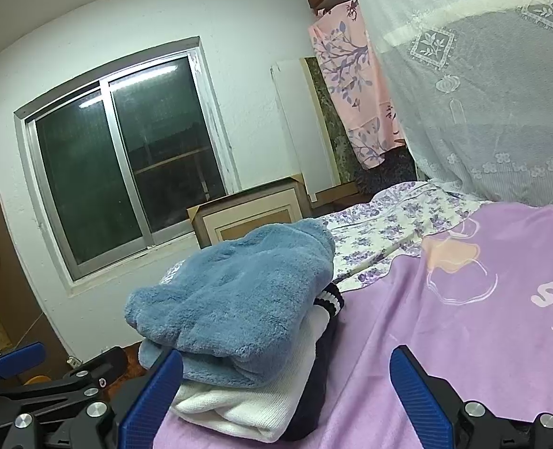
Estimate how far from the lens the point at 491,99 is. I need it in mm.
=> 598 millimetres
What's the depth to the blue garment located at 234,308? I need it in mm. Not visible? Then just say "absent".
=> 225 millimetres
